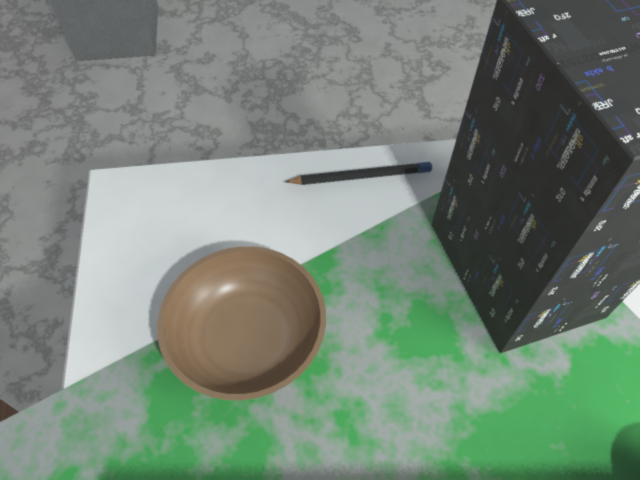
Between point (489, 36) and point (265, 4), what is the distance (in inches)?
55.41

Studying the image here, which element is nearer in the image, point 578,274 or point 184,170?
point 578,274

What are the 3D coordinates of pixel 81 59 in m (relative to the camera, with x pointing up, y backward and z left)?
(0.431, -1.400, 0.569)

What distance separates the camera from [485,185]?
0.282m

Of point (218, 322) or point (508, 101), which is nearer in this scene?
point (508, 101)

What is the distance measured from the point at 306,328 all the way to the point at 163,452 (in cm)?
9.4

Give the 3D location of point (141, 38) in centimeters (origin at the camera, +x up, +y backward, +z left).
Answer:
(47.1, -137.0, 41.7)

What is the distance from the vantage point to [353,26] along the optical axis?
1.484 meters

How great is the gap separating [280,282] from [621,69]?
197mm

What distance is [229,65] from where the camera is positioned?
140.2cm

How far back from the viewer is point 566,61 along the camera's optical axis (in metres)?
0.208

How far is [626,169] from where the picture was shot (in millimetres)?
188

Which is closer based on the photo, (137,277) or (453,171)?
(453,171)

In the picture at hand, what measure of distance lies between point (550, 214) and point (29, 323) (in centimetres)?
101.5

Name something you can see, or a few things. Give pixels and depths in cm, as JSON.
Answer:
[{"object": "bowl", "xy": [241, 323], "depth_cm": 32.4}]

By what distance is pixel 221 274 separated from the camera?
1.082 ft

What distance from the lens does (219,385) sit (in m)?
0.297

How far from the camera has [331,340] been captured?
323 millimetres
